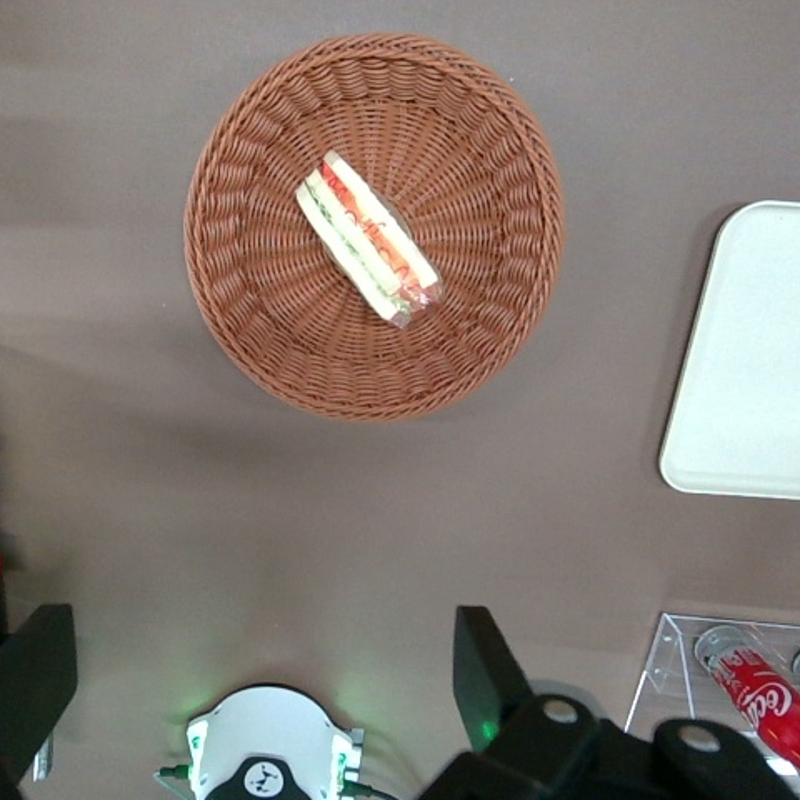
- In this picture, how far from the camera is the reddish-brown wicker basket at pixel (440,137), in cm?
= 50.9
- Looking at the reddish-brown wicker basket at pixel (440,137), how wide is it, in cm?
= 28.7
